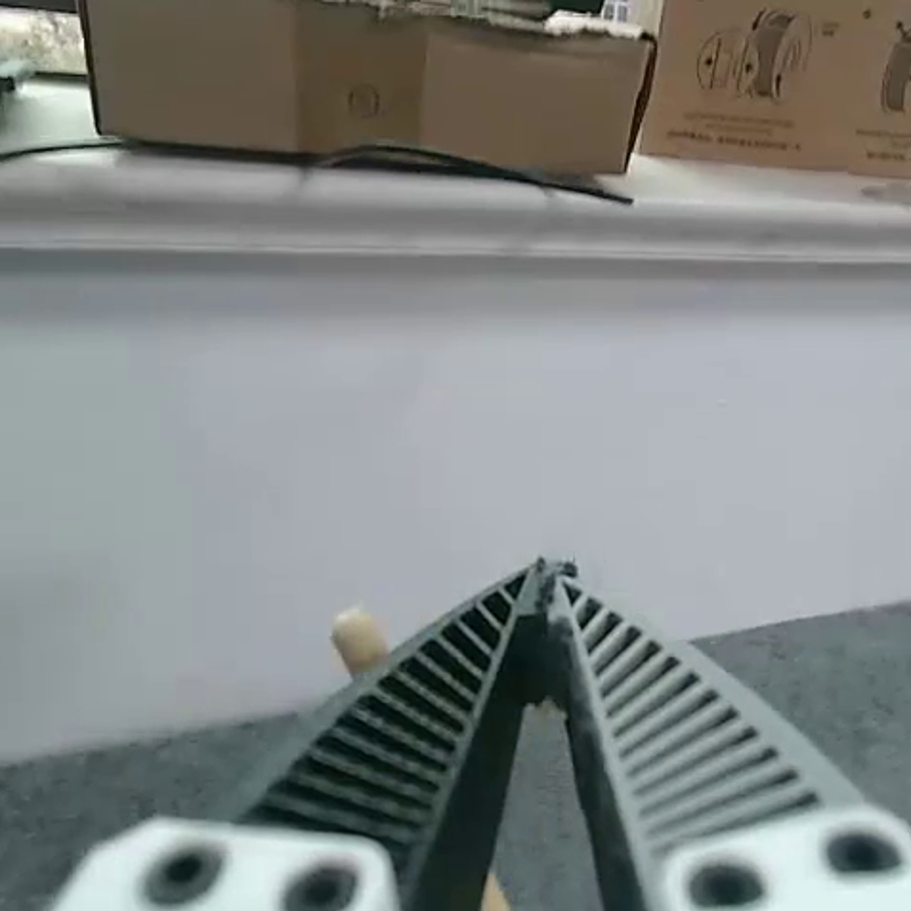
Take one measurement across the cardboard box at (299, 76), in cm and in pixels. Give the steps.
True size ≈ 18.2 cm
Edges: (90, 61), (642, 101)
Size in the image = √((642 - 90)² + (101 - 61)²) = 553 px
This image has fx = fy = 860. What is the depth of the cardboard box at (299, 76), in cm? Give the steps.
Distance from the camera = focal length · true size / size in the image = 860 · 18.2 / 553 = 28.3 cm
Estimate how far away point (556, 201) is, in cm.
32.2
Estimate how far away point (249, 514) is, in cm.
38.0
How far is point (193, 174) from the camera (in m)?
0.286
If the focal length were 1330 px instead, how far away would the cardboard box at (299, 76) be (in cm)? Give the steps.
Distance from the camera = focal length · true size / size in the image = 1330 · 18.2 / 553 = 43.8 cm
